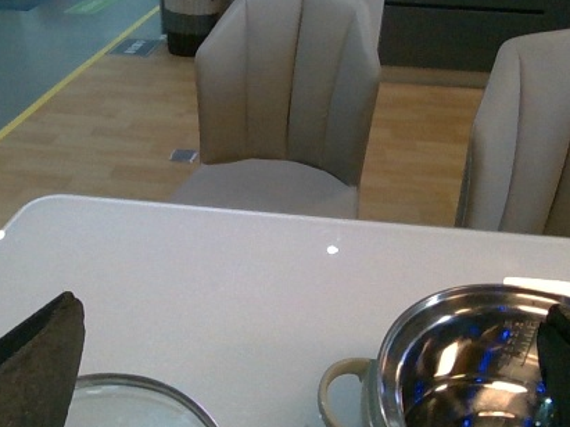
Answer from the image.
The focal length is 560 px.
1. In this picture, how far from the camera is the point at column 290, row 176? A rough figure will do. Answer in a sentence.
Seen from the camera, the point at column 290, row 176 lies at a depth of 144 cm.
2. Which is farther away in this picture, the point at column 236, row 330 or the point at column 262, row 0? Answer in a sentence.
Between the point at column 236, row 330 and the point at column 262, row 0, the more distant from the lens is the point at column 262, row 0.
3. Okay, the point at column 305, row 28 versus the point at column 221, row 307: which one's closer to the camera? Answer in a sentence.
The nearer to the camera, of the point at column 305, row 28 and the point at column 221, row 307, is the point at column 221, row 307.
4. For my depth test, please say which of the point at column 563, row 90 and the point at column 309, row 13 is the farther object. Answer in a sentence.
In terms of distance to the camera, between the point at column 563, row 90 and the point at column 309, row 13 the larger belongs to the point at column 309, row 13.
